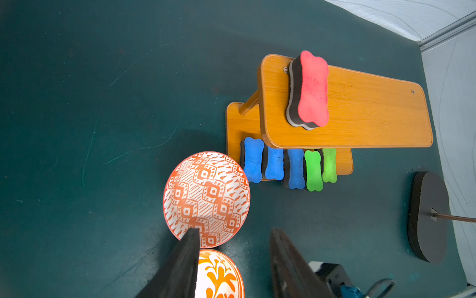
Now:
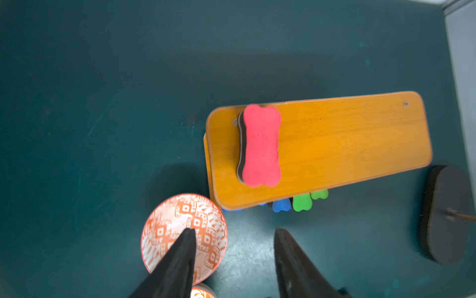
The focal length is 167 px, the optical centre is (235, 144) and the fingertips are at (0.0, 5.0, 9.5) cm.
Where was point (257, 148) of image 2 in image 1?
[310, 89]
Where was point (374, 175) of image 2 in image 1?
[392, 145]
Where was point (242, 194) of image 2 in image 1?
[288, 135]
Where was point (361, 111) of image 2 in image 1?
[381, 89]
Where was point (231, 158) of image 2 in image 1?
[281, 100]
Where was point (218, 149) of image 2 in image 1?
[270, 90]
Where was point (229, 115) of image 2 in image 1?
[280, 62]
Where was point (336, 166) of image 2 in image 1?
[363, 129]
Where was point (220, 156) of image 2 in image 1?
[271, 96]
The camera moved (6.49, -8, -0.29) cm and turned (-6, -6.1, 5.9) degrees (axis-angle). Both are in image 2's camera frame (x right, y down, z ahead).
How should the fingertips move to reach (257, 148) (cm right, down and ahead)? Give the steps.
Same point in image 1: (310, 89)
Lens distortion: small
With the camera's turn undone = (310, 89) rotated by (6, 6.1, -5.9) degrees = (329, 56)
Shift in y = 56 - 148 = -92 px
Pixels from centre = 56 - 144 = -88 px
Depth = (focal length · move down - pixels from centre · move ahead) / shift = (167 · (-8) - (-88) · (-0.29)) / (-92) = (-1336 - 25.52) / (-92) = -1361.52 / (-92) = 14.8 cm
Right of the camera = (x - centre x) · depth / focal length = (257 - 235) · 14.8 / 167 = 1.9 cm
Down from the camera = (y - centre y) · depth / focal length = (148 - 144) · 14.8 / 167 = 0.4 cm
Offset = (right, down, depth) - fingertips = (1.9, 0.4, 14.8) - (0.0, 5.0, 9.5) = (1.9, -4.6, 5.3) cm
Between the fingers? no
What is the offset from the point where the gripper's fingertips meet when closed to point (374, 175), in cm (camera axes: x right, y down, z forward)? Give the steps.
Same point in image 1: (392, 145)
Lens distortion: small
With the camera's turn undone = (392, 145) rotated by (6, 6.1, -5.9) degrees = (430, 107)
Shift in y = 107 - 175 = -68 px
Pixels from centre = 107 - 144 = -37 px
Depth = (focal length · move down - pixels from centre · move ahead) / shift = (167 · (-8) - (-37) · (-0.29)) / (-68) = (-1336 - 10.73) / (-68) = -1346.73 / (-68) = 19.8 cm
Right of the camera ≈ 16.5 cm
Down from the camera ≈ 3.5 cm
Offset = (right, down, depth) - fingertips = (16.5, 3.5, 19.8) - (0.0, 5.0, 9.5) = (16.5, -1.5, 10.3) cm
Between the fingers? no
